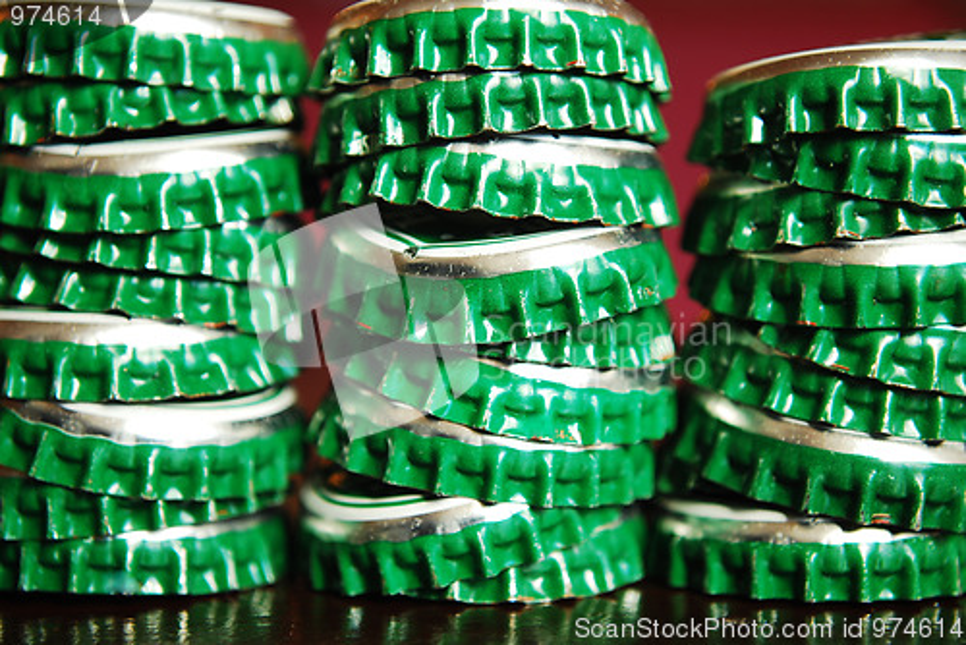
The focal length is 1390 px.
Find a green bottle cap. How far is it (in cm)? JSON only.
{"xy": [516, 178], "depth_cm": 12.7}
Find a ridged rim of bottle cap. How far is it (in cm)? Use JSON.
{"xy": [482, 111], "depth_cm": 12.6}
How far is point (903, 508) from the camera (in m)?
0.13
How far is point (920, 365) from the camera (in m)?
0.13
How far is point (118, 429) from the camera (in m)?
0.13
